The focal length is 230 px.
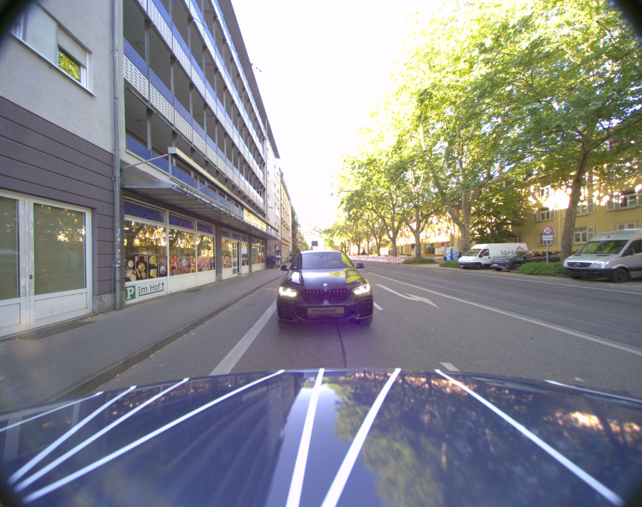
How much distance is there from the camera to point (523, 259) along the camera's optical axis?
17.2 metres

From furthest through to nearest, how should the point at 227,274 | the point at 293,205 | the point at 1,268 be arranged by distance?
the point at 293,205
the point at 227,274
the point at 1,268

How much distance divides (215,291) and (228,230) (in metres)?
4.79

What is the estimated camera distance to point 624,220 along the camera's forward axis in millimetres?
20159

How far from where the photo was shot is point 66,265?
472 centimetres

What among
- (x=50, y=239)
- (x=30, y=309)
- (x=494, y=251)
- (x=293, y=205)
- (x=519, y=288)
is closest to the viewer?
(x=30, y=309)

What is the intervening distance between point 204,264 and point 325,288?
8530mm

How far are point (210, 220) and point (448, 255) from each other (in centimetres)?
2865

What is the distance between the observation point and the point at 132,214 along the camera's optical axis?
749cm

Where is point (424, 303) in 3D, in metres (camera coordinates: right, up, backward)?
(3.30, -1.53, -7.25)

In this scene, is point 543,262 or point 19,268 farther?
point 543,262

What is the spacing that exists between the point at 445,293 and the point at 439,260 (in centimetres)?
3412

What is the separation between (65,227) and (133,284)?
224 cm

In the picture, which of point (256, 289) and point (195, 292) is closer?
point (195, 292)

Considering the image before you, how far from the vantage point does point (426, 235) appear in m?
54.4

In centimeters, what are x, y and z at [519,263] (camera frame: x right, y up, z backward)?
(1499, -58, -1716)

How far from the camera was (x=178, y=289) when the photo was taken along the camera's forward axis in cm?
854

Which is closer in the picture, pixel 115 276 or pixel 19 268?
pixel 19 268

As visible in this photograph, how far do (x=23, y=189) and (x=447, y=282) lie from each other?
48.3 feet

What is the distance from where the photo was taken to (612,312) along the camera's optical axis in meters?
5.81

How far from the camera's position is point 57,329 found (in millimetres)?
4482

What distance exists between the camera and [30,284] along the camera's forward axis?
411cm

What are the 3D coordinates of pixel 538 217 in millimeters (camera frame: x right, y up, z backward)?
(26710, 4756, -27852)
